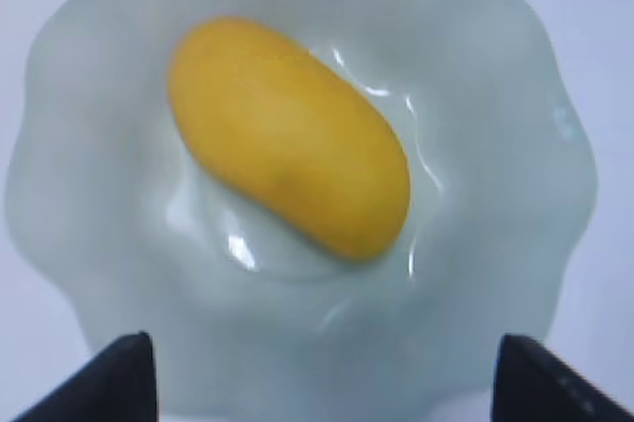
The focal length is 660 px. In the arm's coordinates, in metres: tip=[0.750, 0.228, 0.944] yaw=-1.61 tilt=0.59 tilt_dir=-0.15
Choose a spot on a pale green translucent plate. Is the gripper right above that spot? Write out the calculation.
Pale green translucent plate: pixel (301, 343)
Where the gripper would land: (289, 363)
Gap right in the picture ≈ 0.005 m
Gap up in the picture ≈ 0.007 m
Picture right, in the arm's axes = (cos(yaw), sin(yaw)) = (cos(-1.61), sin(-1.61)) = (-0.039, -0.999)
Picture up, in the arm's axes = (-sin(yaw), cos(yaw)) = (0.999, -0.039)
Move = gap right × picture right + gap up × picture up = 0.005 × (-0.039, -0.999) + 0.007 × (0.999, -0.039) = (0.007, -0.005) m
Target = tip + move = (0.750, 0.228) + (0.007, -0.005) = (0.757, 0.223) m
Length of the move = √(0.007² + (-0.005)²) = 0.009 m
Lined up (within 0.02 m)? 0.009 < 0.02, so yes
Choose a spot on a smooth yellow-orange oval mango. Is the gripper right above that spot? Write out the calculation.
Smooth yellow-orange oval mango: pixel (269, 119)
Where the gripper would land: (289, 363)
Gap right in the picture ≈ -0.009 m
Gap up in the picture ≈ 0.087 m
Picture right, in the arm's axes = (cos(yaw), sin(yaw)) = (cos(-1.61), sin(-1.61)) = (-0.039, -0.999)
Picture up, in the arm's axes = (-sin(yaw), cos(yaw)) = (0.999, -0.039)
Move = gap right × picture right + gap up × picture up = -0.009 × (-0.039, -0.999) + 0.087 × (0.999, -0.039) = (0.087, 0.006) m
Target = tip + move = (0.750, 0.228) + (0.087, 0.006) = (0.837, 0.234) m
Length of the move = √(0.087² + 0.006²) = 0.087 m
Lined up (within 0.02 m)? 0.087 ≥ 0.02, so no
